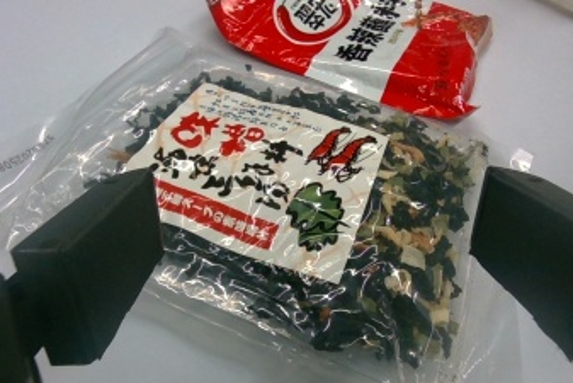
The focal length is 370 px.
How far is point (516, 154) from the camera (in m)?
0.242
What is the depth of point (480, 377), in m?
0.161
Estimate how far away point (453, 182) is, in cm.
20.3
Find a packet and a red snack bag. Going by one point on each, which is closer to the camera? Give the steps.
Packet: pixel (317, 189), depth: about 18.2 cm
Red snack bag: pixel (388, 48), depth: about 28.1 cm
Depths: 18.2 < 28.1
Closer to the camera: packet
